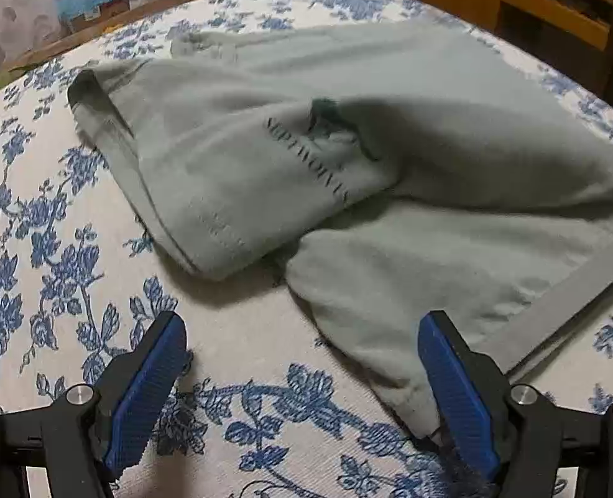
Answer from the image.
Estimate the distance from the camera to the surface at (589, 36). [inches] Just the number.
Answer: 31.0
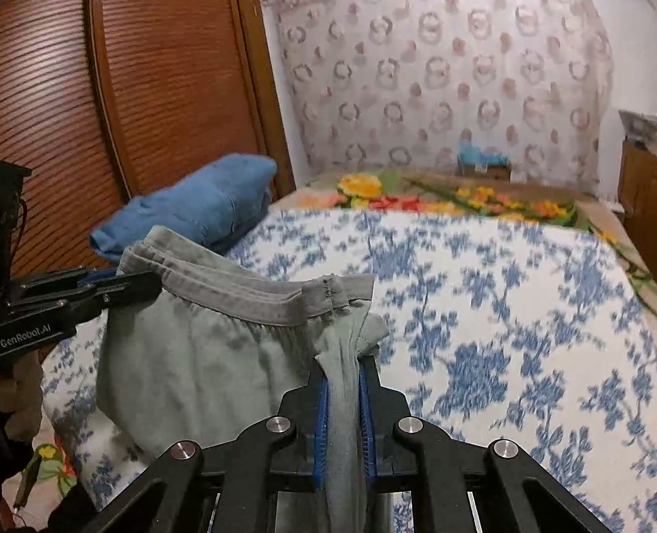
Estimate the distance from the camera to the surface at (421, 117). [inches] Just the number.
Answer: 74.3
